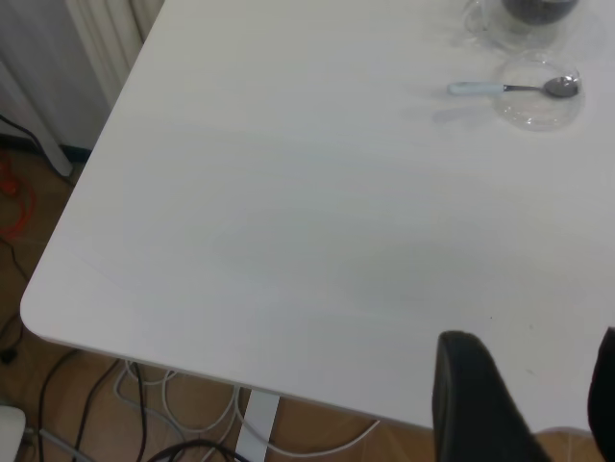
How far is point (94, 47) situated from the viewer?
796 millimetres

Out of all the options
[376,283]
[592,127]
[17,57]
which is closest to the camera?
[376,283]

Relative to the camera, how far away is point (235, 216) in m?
0.531

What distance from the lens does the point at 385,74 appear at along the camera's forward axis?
1.947 ft

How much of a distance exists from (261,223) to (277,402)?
87.6 cm

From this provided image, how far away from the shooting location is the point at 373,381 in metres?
0.466

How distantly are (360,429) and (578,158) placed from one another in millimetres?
907

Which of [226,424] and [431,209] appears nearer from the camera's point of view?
[431,209]

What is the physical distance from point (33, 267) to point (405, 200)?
4.109 ft

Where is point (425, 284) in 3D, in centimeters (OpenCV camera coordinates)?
(9.4, 3.9, 49.8)

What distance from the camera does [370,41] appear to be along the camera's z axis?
24.11 inches

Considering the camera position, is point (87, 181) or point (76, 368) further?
point (76, 368)

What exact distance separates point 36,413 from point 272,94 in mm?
1102

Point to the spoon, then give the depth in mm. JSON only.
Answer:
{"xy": [501, 89], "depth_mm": 575}

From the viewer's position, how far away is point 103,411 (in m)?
1.349

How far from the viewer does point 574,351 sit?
0.471m

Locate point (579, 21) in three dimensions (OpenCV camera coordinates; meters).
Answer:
(0.274, -0.224, 0.614)

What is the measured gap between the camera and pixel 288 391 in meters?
0.465
